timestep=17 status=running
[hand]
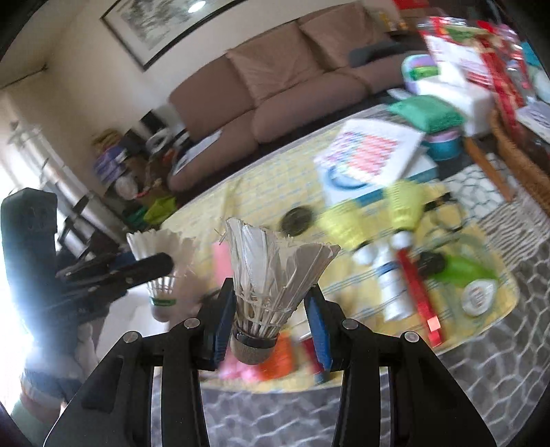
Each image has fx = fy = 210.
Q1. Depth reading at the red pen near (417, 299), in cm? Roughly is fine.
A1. 17 cm

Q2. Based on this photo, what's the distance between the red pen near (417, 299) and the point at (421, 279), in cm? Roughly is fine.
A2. 2 cm

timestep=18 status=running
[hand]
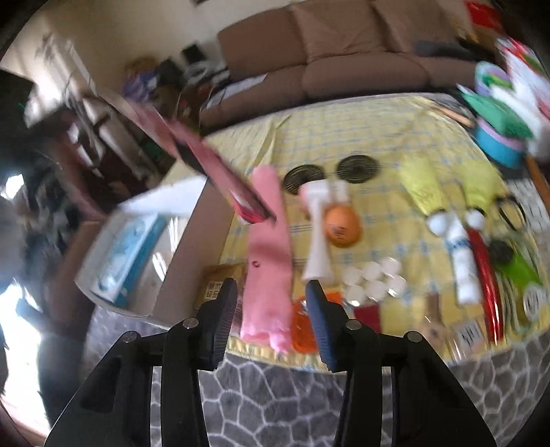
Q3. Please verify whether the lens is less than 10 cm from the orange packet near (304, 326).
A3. No

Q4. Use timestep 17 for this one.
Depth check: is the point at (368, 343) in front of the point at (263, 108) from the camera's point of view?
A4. Yes

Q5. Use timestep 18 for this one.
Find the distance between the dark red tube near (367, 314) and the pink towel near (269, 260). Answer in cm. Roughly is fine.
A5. 11 cm

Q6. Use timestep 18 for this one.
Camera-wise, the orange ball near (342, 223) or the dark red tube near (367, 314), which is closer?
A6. The dark red tube

